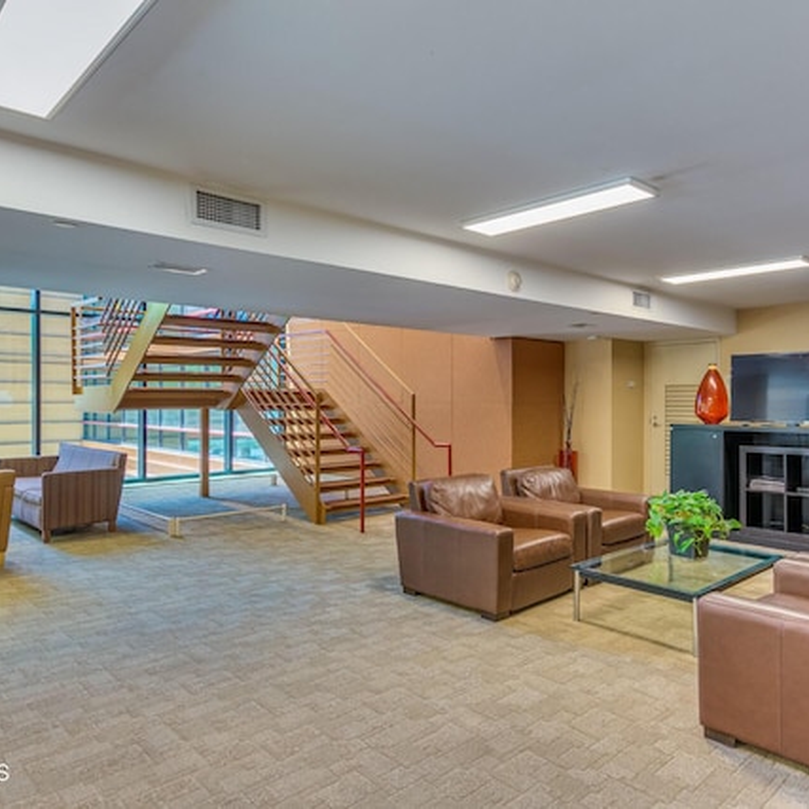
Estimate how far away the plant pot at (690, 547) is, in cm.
417.2
